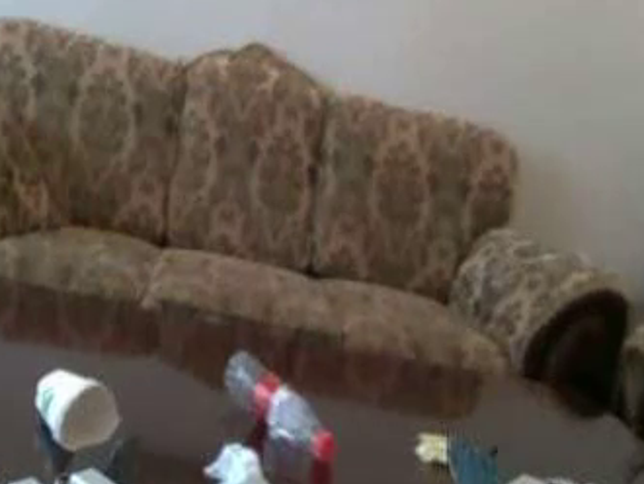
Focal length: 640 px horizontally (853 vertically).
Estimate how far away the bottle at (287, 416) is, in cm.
91.6
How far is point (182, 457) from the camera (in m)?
0.86
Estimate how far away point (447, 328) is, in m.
1.98
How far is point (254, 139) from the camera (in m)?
2.40
